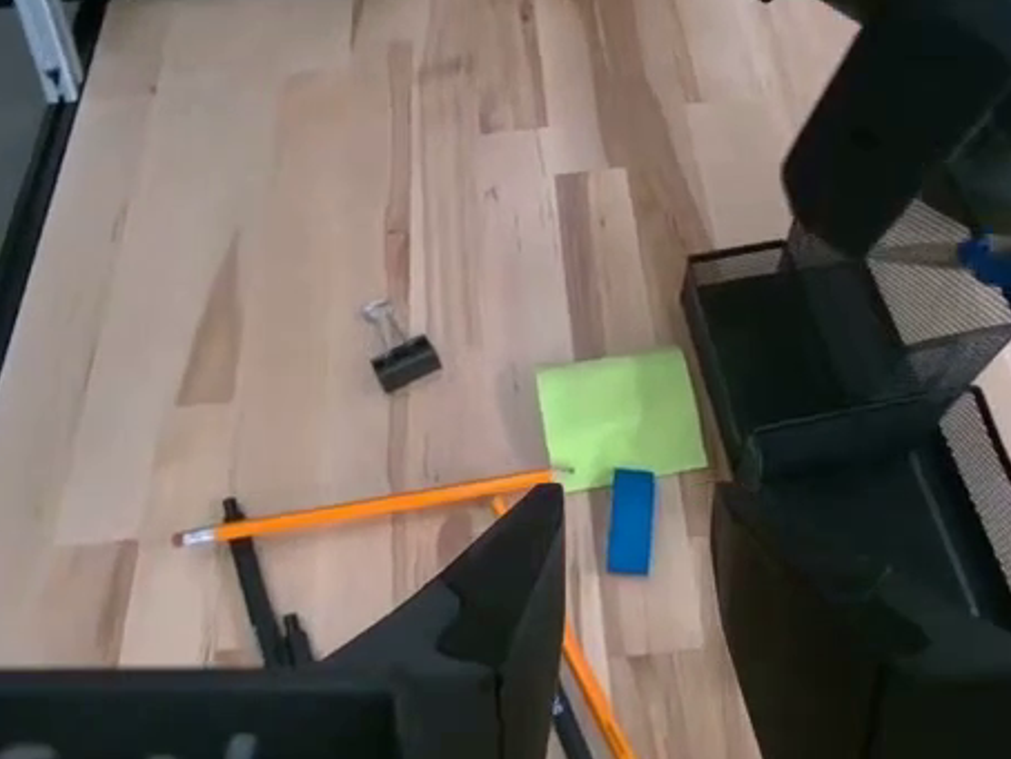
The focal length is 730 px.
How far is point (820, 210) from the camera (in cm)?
18.1
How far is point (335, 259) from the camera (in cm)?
41.9
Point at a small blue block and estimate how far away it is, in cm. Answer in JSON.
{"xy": [629, 521], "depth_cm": 33.6}
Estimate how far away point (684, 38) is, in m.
0.491
